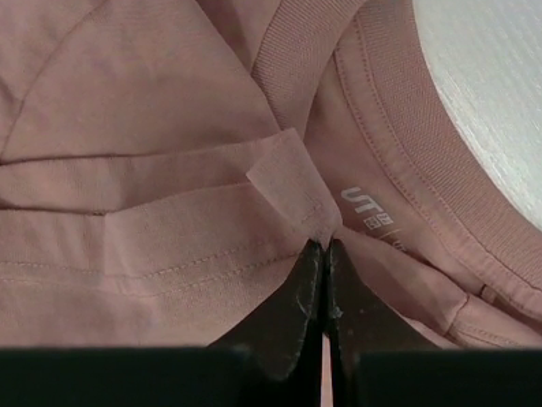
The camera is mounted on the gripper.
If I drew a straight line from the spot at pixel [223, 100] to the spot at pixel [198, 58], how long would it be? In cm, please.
about 1.5 cm
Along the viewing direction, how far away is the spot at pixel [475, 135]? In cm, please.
about 17.5 cm
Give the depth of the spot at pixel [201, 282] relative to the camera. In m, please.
about 0.167 m
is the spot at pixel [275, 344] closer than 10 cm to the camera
yes
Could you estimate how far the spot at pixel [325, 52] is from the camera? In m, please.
about 0.164 m
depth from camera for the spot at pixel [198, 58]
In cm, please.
about 16.5 cm
